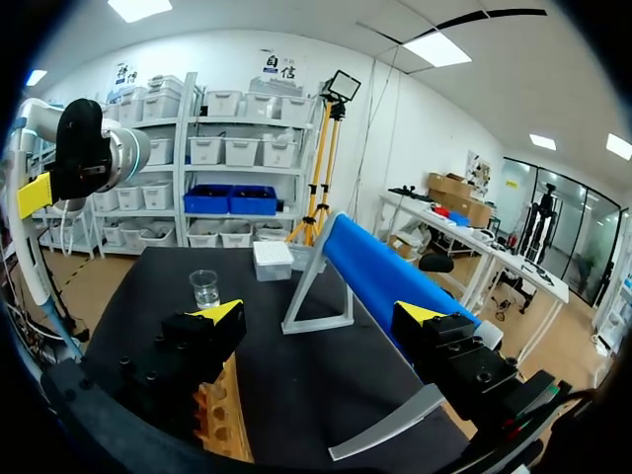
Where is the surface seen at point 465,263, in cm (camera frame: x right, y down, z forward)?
(227.8, 50.7, 265.9)

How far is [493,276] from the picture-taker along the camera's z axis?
85.83 inches

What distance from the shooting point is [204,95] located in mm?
1585

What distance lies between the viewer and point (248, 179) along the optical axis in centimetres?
216.7

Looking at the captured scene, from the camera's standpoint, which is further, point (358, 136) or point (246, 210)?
point (358, 136)

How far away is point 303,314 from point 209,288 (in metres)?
0.224

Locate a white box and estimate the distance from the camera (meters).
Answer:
(274, 259), 0.571 meters

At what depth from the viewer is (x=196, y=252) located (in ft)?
2.109

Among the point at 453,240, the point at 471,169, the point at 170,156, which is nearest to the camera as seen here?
the point at 170,156

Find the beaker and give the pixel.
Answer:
[205,286]

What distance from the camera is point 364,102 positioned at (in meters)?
2.226

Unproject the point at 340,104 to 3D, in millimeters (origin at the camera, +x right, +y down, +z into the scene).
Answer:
(181, -1145, 1633)

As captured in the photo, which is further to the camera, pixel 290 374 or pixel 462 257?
pixel 462 257

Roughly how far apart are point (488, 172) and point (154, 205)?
5.801 meters

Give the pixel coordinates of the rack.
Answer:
[225,416]

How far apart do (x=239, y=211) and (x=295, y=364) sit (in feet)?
5.128

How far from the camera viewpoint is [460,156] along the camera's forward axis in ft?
10.065

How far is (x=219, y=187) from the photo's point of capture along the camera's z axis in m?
2.009

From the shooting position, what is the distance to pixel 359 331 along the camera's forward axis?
432 millimetres

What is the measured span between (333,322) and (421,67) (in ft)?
10.122
